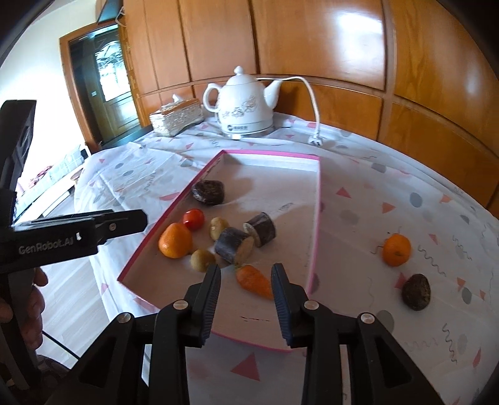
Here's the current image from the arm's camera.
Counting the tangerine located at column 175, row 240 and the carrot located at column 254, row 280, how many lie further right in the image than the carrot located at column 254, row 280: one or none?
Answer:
none
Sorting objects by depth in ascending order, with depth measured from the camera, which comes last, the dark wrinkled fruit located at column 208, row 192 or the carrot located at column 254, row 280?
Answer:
the dark wrinkled fruit
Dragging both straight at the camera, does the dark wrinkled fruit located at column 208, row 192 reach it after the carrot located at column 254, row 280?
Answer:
yes
